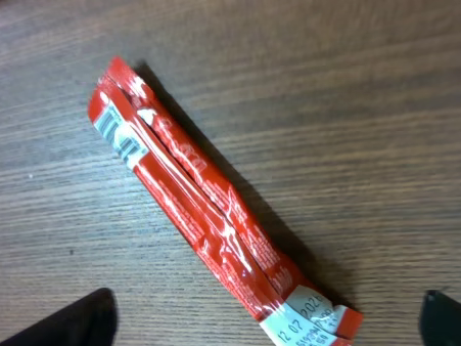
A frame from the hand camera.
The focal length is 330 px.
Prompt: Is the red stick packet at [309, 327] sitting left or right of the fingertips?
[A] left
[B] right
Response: [B]

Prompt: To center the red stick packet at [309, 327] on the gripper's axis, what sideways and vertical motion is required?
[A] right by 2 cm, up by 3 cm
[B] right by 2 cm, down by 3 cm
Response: [B]

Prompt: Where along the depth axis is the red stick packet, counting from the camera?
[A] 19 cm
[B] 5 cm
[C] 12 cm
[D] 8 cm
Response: [C]

